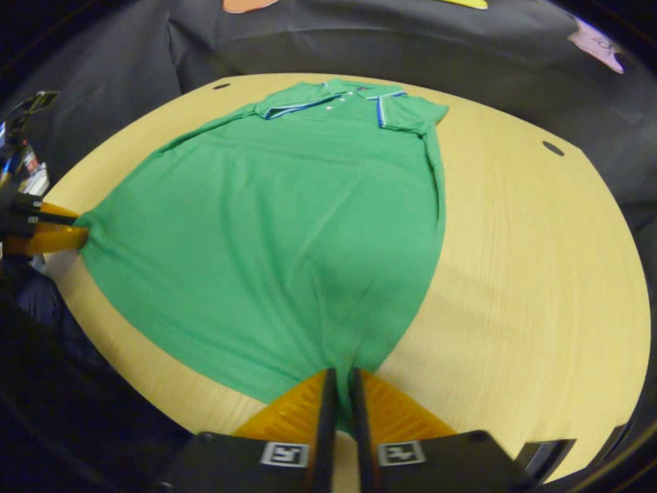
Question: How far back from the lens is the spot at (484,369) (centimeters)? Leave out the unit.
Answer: 12.4

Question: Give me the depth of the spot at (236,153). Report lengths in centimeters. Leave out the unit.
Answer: 27.4

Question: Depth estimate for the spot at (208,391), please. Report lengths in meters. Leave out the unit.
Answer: 0.125

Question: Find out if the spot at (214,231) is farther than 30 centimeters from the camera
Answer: No.

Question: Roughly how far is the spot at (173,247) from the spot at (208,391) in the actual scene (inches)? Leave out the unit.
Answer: 5.3

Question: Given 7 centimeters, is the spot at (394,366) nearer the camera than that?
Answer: No.

